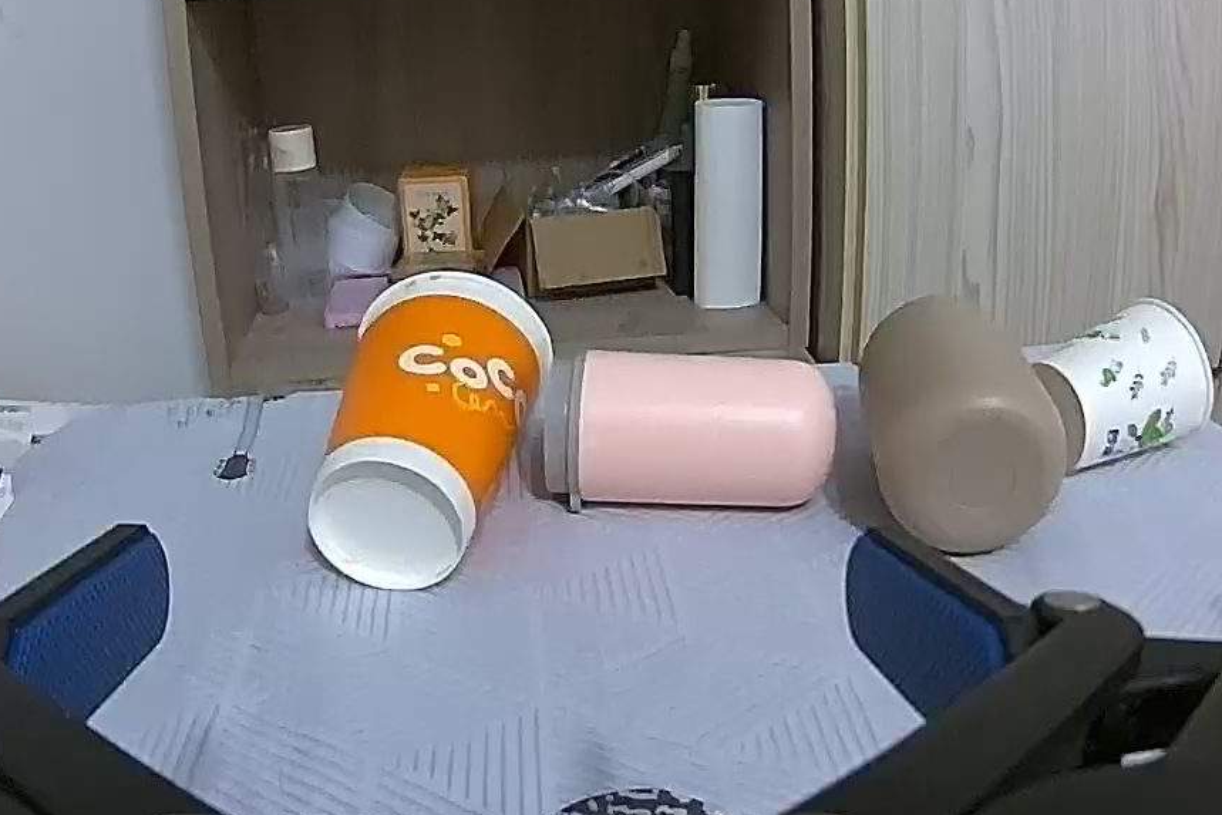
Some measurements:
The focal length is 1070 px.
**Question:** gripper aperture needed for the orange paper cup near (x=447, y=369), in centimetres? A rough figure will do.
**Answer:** Looks like 7 centimetres.

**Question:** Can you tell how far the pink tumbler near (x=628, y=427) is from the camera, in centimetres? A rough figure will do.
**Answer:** Somewhere near 41 centimetres.

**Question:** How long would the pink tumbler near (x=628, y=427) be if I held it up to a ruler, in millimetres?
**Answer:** Probably 118 millimetres.

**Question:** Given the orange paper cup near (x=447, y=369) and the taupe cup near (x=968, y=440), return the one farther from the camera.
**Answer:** The farther one is the orange paper cup.

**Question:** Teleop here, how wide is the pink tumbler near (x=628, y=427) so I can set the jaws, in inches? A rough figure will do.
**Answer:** 2 inches or so.

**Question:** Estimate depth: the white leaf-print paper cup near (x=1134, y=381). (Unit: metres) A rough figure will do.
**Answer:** 0.40 metres, roughly.

